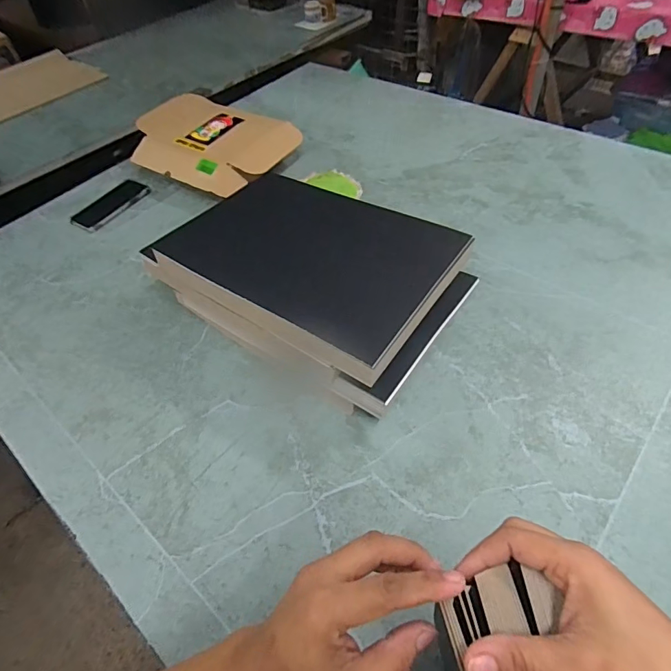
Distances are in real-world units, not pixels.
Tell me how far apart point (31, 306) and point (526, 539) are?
0.930m

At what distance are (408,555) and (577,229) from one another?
75.7 cm

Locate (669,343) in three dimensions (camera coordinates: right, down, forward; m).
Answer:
(0.487, 0.012, 0.638)

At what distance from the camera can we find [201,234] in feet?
2.229

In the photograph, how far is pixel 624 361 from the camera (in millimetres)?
625

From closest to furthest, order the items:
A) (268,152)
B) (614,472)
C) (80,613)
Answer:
(614,472) → (268,152) → (80,613)

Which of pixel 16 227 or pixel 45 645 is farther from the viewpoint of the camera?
pixel 45 645

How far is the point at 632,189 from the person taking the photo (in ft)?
2.910

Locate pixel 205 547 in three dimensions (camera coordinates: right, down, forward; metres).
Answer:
(-0.155, 0.254, 0.523)

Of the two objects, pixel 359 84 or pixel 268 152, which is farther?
pixel 359 84

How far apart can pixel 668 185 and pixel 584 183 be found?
0.156 m

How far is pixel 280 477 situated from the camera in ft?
1.854

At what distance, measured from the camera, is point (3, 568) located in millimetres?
1454

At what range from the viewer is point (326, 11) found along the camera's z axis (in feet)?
7.392

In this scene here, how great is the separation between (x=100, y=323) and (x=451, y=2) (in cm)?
212.5

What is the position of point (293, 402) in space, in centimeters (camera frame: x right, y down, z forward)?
(-5.9, 9.5, 62.3)

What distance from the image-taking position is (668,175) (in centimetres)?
90.9

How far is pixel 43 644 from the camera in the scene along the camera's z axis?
1.311 m

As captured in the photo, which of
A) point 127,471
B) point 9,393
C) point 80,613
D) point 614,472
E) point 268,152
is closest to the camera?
point 614,472

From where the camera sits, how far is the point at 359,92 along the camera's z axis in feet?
4.307

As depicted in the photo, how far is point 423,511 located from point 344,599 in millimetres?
309

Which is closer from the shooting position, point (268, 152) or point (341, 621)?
point (341, 621)

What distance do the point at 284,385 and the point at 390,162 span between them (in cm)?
64.2
